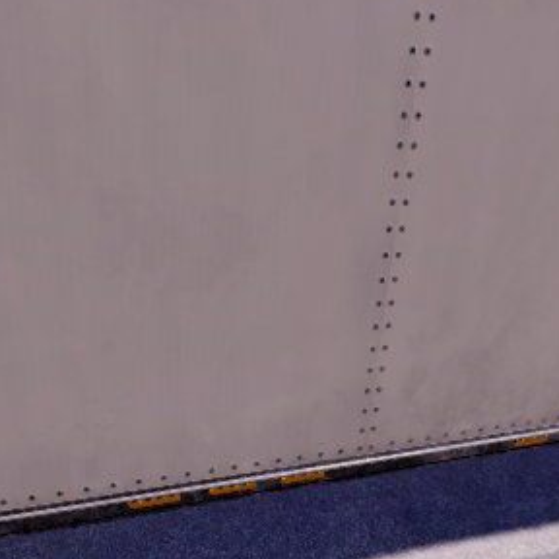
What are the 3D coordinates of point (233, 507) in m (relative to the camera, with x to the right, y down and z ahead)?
(-0.36, 1.78, 4.59)

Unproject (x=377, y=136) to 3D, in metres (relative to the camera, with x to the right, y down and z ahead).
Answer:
(0.42, -0.57, 2.82)

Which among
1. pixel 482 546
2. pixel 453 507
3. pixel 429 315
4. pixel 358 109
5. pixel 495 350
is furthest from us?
pixel 453 507

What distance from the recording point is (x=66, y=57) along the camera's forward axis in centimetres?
237

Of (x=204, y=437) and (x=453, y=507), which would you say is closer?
(x=204, y=437)

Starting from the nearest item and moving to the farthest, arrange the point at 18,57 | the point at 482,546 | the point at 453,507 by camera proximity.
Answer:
the point at 18,57 → the point at 482,546 → the point at 453,507

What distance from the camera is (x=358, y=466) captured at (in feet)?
10.9

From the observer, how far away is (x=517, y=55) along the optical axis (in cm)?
293

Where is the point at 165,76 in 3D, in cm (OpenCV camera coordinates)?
(-41, -70, 249)

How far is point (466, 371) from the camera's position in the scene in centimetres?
339

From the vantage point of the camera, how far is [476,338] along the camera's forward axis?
3.34 m

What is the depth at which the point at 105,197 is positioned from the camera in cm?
252

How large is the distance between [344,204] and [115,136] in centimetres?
99

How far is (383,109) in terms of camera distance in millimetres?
2797

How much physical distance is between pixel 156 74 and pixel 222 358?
3.85 feet

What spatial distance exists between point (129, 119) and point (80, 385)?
1098mm

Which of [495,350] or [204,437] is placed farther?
[495,350]

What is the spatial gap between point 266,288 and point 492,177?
3.95ft

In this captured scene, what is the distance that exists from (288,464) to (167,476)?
0.64 m

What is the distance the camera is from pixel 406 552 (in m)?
4.14

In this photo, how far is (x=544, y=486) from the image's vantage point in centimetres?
519

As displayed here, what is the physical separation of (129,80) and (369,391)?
1803 millimetres

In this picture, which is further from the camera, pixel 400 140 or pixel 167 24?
pixel 400 140
